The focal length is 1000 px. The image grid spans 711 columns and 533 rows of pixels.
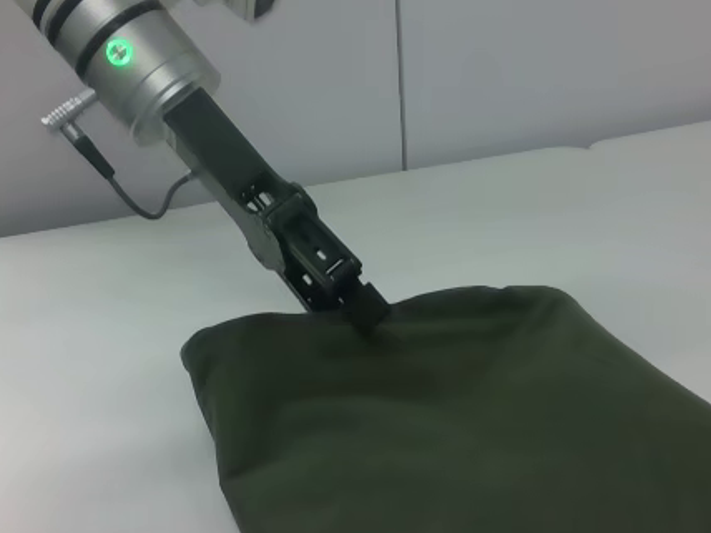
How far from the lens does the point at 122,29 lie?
49.2 cm

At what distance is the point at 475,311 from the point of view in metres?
0.571

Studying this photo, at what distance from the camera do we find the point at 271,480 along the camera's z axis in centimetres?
43.6

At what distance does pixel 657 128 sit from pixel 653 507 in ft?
1.987

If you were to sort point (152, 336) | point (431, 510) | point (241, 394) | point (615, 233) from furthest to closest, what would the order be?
point (615, 233)
point (152, 336)
point (241, 394)
point (431, 510)

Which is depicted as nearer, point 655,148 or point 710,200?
point 710,200

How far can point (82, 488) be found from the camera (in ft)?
1.482

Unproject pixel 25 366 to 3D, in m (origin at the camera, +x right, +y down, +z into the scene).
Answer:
(-0.189, 0.057, 0.571)

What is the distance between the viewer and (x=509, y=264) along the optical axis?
65.8 centimetres

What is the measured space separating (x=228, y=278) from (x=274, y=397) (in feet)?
0.622

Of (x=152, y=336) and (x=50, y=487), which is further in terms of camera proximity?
(x=152, y=336)

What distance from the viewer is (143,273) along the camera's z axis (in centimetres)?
69.4

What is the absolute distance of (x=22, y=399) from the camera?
533mm

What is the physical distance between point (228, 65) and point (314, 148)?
0.103 meters

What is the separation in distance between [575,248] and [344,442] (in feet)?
0.915

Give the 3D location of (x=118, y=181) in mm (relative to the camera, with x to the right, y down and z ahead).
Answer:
(-196, -70, 828)

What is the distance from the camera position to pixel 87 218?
0.829 m

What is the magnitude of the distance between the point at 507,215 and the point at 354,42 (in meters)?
0.204

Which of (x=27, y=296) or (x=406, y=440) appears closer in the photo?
(x=406, y=440)

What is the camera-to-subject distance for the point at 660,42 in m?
0.914

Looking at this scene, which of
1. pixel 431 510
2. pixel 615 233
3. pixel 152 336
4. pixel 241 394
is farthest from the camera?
pixel 615 233

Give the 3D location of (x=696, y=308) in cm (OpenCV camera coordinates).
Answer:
(19.1, 2.3, 57.8)

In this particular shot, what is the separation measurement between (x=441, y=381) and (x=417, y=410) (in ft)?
0.098
